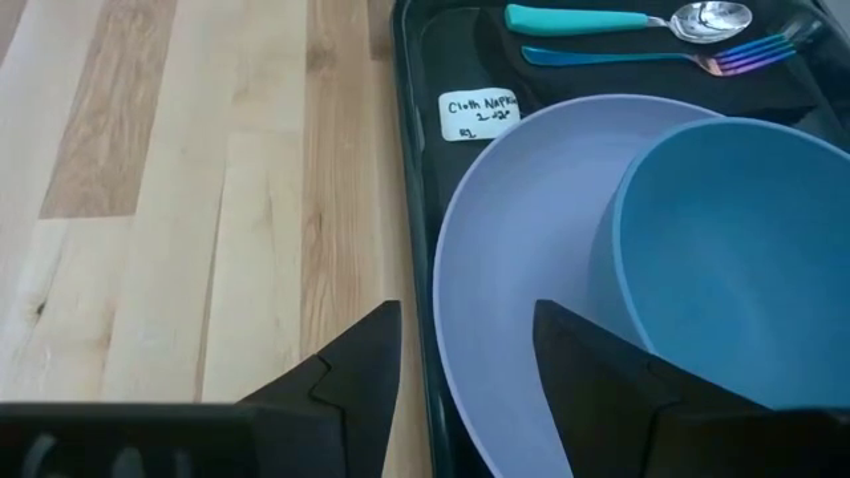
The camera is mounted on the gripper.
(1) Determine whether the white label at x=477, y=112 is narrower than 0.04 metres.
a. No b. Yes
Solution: a
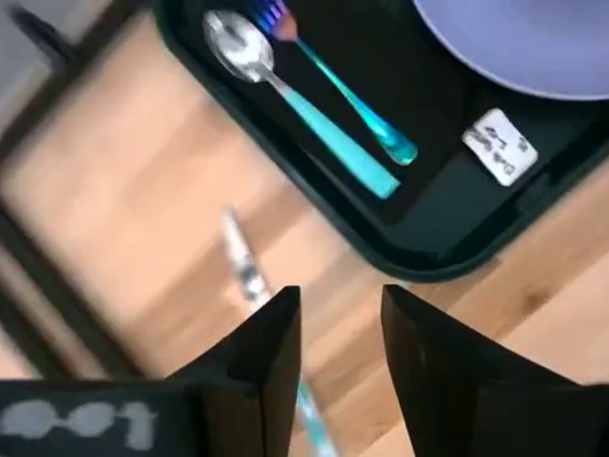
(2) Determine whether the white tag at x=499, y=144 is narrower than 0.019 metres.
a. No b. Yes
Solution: a
